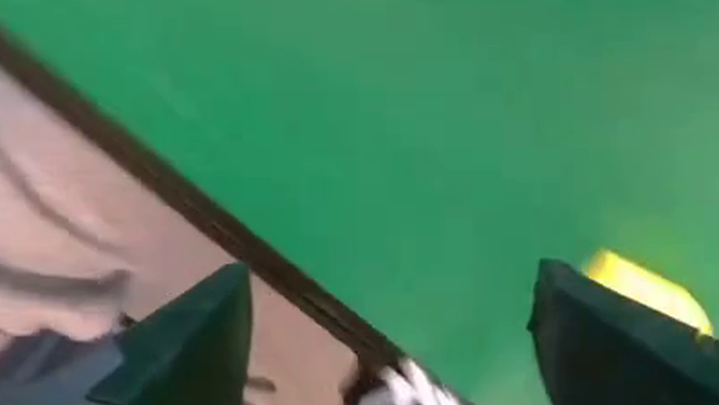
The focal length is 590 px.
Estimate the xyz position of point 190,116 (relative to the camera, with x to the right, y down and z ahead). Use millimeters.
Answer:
(-60, -30, 205)

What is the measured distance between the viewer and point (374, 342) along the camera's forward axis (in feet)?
0.810

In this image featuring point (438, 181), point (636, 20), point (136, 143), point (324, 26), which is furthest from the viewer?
point (136, 143)

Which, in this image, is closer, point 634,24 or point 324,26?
point 634,24

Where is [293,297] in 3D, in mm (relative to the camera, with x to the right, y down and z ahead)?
(-27, 39, 244)

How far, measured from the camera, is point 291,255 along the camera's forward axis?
0.231 m

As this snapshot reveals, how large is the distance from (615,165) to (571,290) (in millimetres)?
94

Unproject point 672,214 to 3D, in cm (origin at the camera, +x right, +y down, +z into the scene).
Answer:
(9.2, 0.3, 17.6)

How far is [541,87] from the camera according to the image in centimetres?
16.4

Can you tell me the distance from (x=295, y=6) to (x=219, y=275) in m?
0.100

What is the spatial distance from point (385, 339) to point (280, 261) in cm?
5.4

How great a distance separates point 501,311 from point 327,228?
7.0cm

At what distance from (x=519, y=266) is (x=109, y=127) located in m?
0.158

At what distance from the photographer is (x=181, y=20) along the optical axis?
0.183 meters

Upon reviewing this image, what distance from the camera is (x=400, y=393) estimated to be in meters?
0.250

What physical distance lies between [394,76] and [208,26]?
0.200ft

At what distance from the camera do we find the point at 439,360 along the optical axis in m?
0.243

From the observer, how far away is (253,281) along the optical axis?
0.804ft

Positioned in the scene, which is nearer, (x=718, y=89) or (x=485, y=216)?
(x=718, y=89)

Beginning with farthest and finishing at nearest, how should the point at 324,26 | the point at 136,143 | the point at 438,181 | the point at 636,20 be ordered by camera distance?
the point at 136,143 → the point at 438,181 → the point at 324,26 → the point at 636,20

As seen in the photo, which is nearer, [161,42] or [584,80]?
[584,80]

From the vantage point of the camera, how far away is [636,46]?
5.95 inches

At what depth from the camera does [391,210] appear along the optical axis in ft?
0.673
